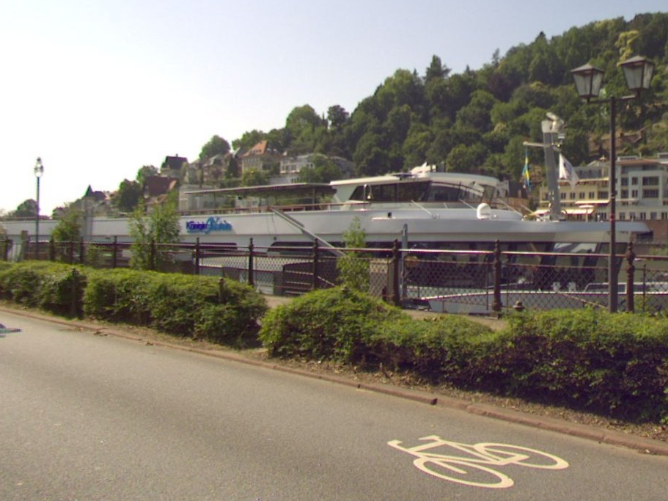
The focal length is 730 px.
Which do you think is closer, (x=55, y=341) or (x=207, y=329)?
(x=207, y=329)

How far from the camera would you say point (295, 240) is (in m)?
31.5

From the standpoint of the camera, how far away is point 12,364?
30.6 feet

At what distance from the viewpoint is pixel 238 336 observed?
10564 mm

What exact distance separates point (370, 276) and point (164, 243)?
31.4 feet

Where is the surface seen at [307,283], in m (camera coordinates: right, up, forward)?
(-0.52, -0.68, 16.32)

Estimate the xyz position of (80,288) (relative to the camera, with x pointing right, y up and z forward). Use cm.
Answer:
(-463, -67, 1479)

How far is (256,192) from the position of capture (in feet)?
127

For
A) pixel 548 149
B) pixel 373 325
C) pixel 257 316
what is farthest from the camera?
pixel 548 149

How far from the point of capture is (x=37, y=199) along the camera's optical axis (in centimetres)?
2732

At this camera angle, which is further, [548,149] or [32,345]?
[548,149]

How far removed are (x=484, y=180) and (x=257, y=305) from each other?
20.7 metres

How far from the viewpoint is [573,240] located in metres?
24.0

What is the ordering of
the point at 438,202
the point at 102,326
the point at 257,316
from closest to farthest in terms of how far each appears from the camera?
the point at 257,316 → the point at 102,326 → the point at 438,202

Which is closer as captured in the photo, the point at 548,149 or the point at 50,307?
the point at 50,307

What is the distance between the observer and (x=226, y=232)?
3513 centimetres

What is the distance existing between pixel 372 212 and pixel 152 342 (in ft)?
68.2

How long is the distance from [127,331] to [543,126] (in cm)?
1916

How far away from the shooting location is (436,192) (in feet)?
113

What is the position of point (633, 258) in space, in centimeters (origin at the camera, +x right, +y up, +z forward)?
(427, -13, 992)

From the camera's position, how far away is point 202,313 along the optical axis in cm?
1081

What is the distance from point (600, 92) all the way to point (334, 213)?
78.6 feet

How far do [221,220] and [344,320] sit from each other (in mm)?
27643
